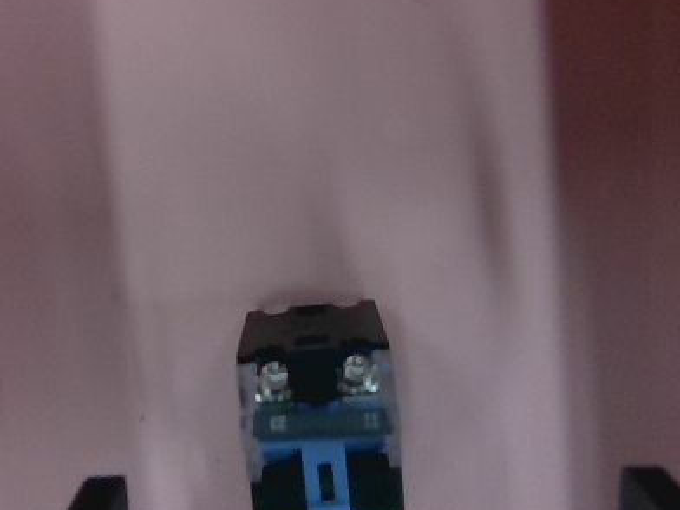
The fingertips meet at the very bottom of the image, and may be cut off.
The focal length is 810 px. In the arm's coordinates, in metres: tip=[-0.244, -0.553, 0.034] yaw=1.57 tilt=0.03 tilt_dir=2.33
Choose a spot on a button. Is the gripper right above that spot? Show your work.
Button: at (314, 450)
Where the gripper would land: (368, 490)
Offset right in the image: about -0.011 m
Offset up in the image: about 0.011 m
Image right, in the arm's axes = (cos(yaw), sin(yaw)) = (cos(1.57), sin(1.57)) = (0.001, 1.000)
Image up, in the arm's axes = (-sin(yaw), cos(yaw)) = (-1.000, 0.001)
Move = offset right * image right + offset up * image up = -0.011 * (0.001, 1.000) + 0.011 * (-1.000, 0.001) = (-0.011, -0.011) m
New position = tip + move = (-0.244, -0.553) + (-0.011, -0.011) = (-0.255, -0.564) m
Length of the move = sqrt((-0.011)^2 + (-0.011)^2) = 0.016 m
Lined up (within 0.02 m)? 0.016 < 0.02, so yes
